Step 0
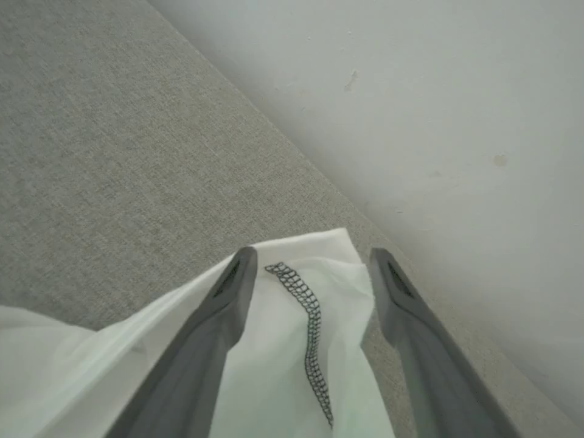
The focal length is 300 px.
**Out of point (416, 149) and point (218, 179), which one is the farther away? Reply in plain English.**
I think point (416, 149).

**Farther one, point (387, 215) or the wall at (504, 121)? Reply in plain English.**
Point (387, 215) sits farther back.

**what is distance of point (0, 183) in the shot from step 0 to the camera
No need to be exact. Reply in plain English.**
Depth: 13 cm.

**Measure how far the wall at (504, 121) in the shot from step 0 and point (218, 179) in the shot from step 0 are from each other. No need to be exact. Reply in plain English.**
Close to 19 cm.

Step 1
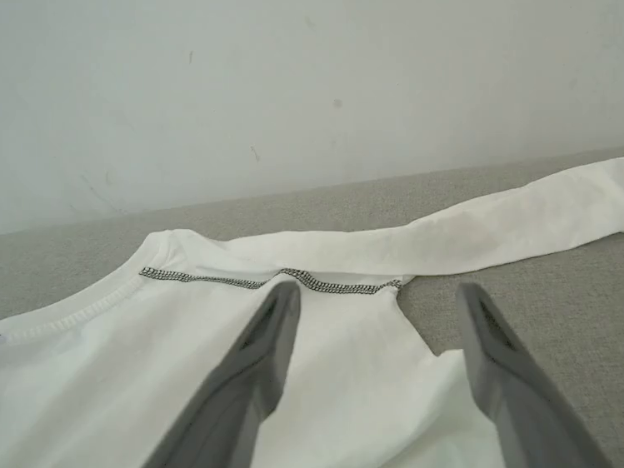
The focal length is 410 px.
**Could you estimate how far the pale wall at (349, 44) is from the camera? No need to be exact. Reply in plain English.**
I'd say 45 cm.

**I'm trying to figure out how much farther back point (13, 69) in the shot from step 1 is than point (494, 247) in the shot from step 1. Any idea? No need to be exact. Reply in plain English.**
Looks like 29 cm.

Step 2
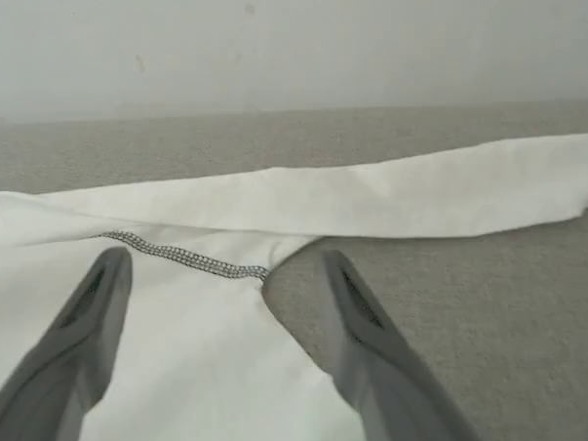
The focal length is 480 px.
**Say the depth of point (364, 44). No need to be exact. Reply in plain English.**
47 cm, roughly.

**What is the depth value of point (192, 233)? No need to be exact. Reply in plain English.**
About 26 cm.

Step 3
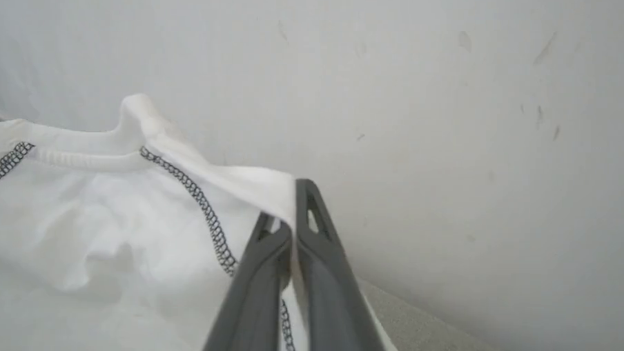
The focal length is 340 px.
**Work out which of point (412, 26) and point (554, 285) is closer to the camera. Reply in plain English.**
Point (412, 26) sits closer.

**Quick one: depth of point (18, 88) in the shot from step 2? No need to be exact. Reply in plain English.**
Around 52 cm.

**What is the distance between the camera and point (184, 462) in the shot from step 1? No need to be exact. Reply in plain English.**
The depth is 7 cm.

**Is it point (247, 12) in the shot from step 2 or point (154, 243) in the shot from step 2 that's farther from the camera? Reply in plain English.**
That's point (247, 12) in the shot from step 2.

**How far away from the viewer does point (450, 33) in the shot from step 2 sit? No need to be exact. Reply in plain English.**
Around 46 cm.

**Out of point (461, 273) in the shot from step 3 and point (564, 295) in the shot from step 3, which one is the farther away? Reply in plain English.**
Point (461, 273) in the shot from step 3 is the more distant one.

